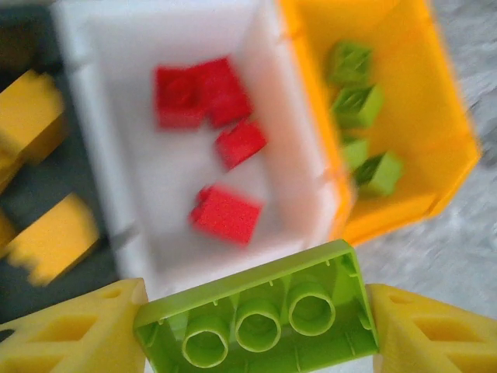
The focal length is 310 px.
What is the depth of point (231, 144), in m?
0.213
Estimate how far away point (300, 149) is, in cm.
18.5
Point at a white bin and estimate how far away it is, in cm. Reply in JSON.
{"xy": [151, 172], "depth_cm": 22.6}
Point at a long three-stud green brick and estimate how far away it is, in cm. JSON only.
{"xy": [292, 314], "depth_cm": 8.7}
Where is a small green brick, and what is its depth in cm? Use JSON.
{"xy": [356, 108], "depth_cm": 25.0}
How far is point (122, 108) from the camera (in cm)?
22.6
